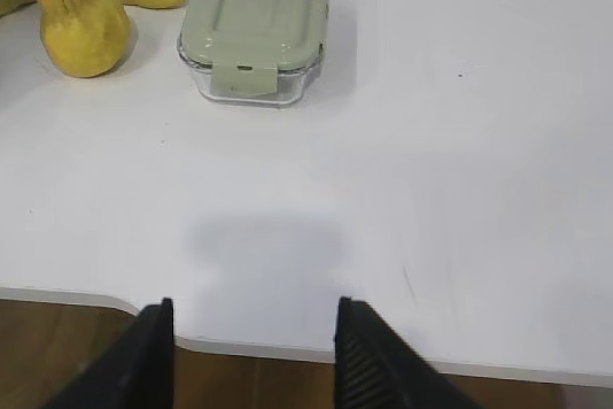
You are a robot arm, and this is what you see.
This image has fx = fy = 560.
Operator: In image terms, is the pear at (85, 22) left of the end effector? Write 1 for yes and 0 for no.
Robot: 1
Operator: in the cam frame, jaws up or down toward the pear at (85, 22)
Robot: Up.
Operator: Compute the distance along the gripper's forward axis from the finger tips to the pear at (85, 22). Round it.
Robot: Approx. 14 inches.
